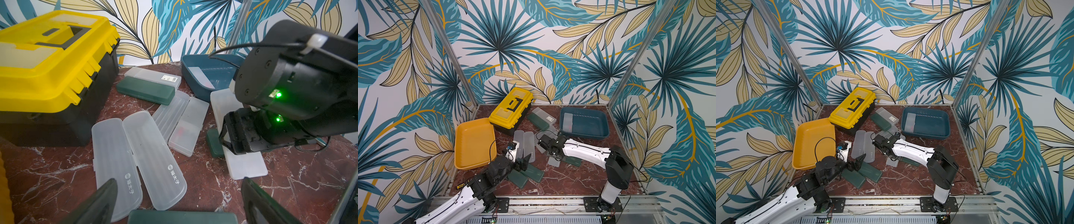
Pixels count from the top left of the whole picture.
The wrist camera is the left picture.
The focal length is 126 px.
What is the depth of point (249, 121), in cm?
19.9
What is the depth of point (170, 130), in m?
0.366
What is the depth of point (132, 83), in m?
0.442
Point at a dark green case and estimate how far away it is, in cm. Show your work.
Location: (182, 216)
Edges: (128, 216), (235, 216)
Span in pixels = 235 − 128 = 107 px
Real span ≈ 19.4 cm
Depth = focal length × real span / span in pixels = 126 × 19.4 / 107 = 22.8 cm
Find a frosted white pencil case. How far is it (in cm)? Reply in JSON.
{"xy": [246, 166], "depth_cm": 22.2}
